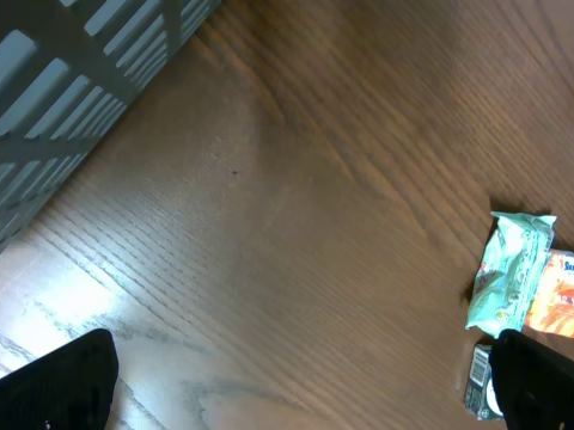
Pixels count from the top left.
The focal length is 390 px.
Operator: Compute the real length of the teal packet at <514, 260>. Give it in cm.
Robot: 10.9
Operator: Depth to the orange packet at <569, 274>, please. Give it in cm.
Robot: 34.8
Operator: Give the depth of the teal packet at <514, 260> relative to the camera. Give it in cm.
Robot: 33.1
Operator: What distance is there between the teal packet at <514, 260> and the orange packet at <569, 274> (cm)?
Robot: 6.4
